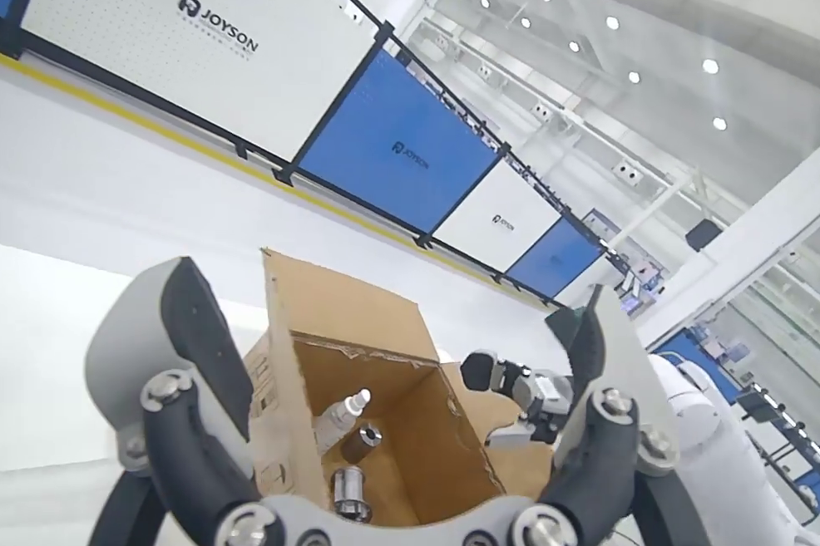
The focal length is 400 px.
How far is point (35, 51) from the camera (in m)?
1.79
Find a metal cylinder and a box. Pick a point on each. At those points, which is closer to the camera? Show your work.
Metal cylinder: at (367, 435), depth ≈ 57.5 cm
Box: at (341, 335), depth ≈ 51.0 cm
Compare the depths: 51.0 < 57.5
Closer: box
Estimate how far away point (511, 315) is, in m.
3.99
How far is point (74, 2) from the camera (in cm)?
173.7
